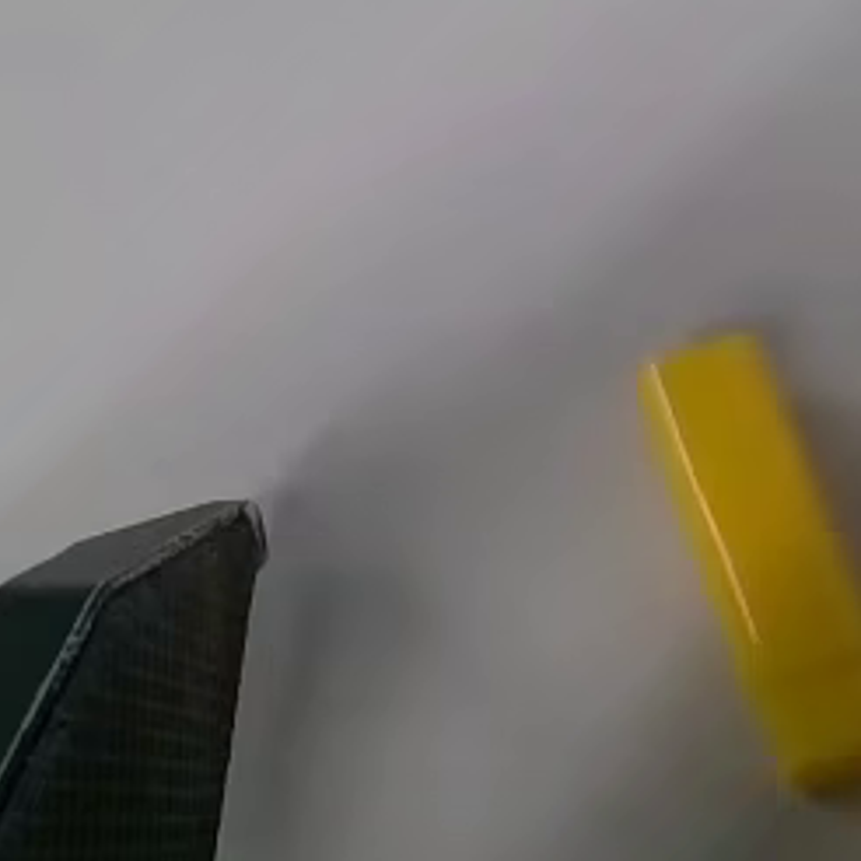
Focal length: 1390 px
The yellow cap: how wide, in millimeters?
10 millimeters
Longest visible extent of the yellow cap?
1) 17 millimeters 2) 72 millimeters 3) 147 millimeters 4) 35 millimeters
4
